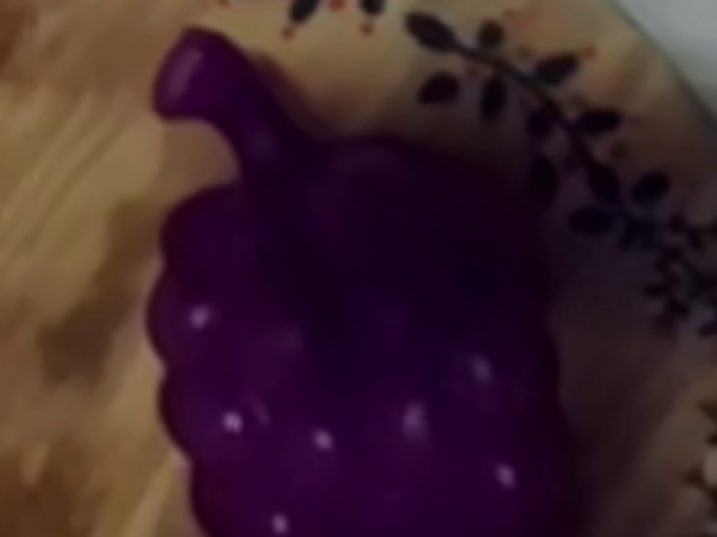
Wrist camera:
### From this vantage point, how far off is the round wooden board located at (24, 345)? In cm, please.
roughly 26.0 centimetres

### Range to the spot at (654, 345)? In cm, please.
roughly 21.9 centimetres

### Distance between the spot at (474, 4) and the round wooden board located at (24, 345) please
In cm, please.
roughly 11.9 centimetres

### Would you say the spot at (339, 487) sits under 38 centimetres away from the camera? Answer yes or no.
yes

### Determine the distance from the spot at (339, 364) to the spot at (654, 345). In cm, please.
roughly 6.4 centimetres

### Please tell me the depth of the spot at (339, 364) as seen from the camera. In cm, please.
roughly 18.7 centimetres

